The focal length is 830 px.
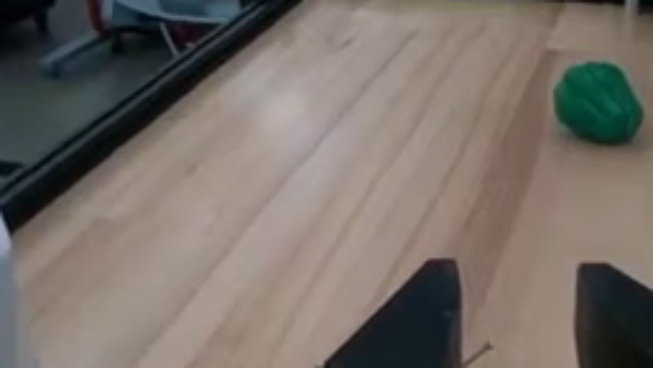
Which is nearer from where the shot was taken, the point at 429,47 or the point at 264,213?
the point at 264,213

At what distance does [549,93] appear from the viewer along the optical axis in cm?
58.3

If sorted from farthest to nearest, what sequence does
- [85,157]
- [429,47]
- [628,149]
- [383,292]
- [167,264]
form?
[429,47], [85,157], [628,149], [167,264], [383,292]

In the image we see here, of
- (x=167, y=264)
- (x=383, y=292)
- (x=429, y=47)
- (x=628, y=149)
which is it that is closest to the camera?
(x=383, y=292)

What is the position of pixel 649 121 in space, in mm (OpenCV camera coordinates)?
(218, -42, 533)

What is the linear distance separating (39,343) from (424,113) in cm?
28.7

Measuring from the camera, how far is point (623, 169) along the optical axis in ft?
1.592

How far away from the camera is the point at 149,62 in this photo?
2.995m

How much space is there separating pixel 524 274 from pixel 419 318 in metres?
0.337

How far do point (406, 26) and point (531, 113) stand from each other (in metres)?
0.204

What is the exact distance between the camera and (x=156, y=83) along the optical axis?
0.633 meters

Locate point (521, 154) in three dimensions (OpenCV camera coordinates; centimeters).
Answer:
(12.5, -1.9, 51.4)

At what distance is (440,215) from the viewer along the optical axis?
1.525 feet

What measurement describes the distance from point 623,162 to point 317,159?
19.3cm

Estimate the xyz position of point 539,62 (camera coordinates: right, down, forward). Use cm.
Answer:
(16.9, -9.6, 63.4)

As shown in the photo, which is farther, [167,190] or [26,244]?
[167,190]

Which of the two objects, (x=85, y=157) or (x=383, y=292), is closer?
(x=383, y=292)

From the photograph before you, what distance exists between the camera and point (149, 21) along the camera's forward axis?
6.345 feet

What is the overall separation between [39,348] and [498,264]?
22.5 centimetres

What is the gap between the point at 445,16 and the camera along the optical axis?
2.419ft

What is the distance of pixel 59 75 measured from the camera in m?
2.959

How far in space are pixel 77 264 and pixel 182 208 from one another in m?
0.068

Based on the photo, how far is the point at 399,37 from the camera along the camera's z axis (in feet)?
2.310
